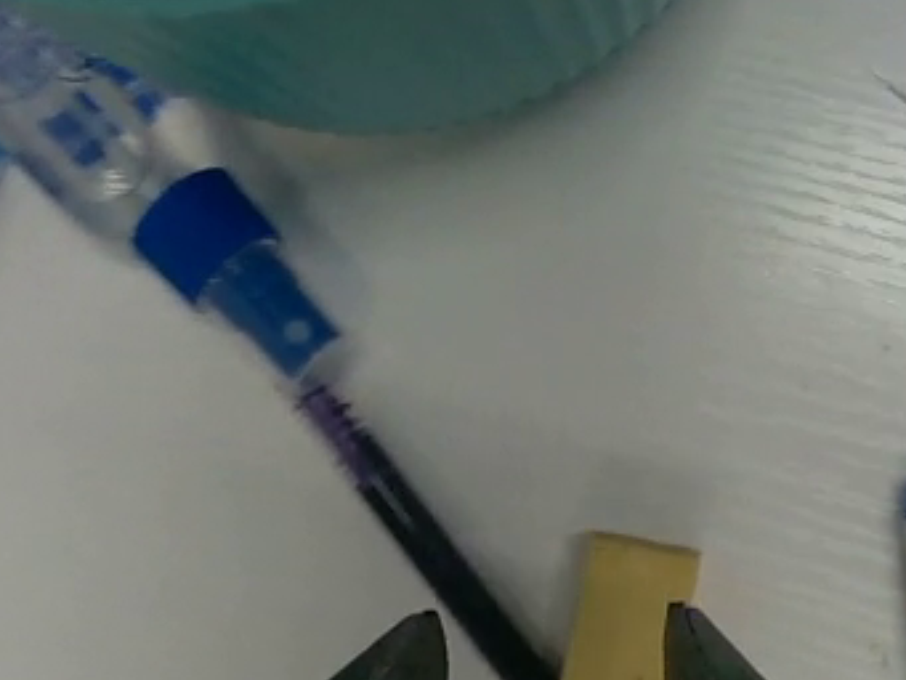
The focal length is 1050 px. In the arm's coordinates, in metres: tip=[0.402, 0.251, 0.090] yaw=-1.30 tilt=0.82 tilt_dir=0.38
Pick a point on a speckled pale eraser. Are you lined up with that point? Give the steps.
Speckled pale eraser: at (633, 577)
Where the gripper would land if lowered vertically: (593, 584)
Error right in the picture ≈ 0.008 m
Error up in the picture ≈ 0.002 m
Picture right, in the arm's axes = (cos(yaw), sin(yaw)) = (cos(-1.30), sin(-1.30)) = (0.267, -0.964)
Picture up, in the arm's axes = (-sin(yaw), cos(yaw)) = (0.964, 0.267)
Move = error right × picture right + error up × picture up = 0.008 × (0.267, -0.964) + 0.002 × (0.964, 0.267) = (0.004, -0.007) m
Target = tip + move = (0.402, 0.251) + (0.004, -0.007) = (0.406, 0.244) m
Distance to move = √(0.004² + (-0.007)²) = 0.008 m
Lined up (within 0.02 m)? 0.008 < 0.02, so yes
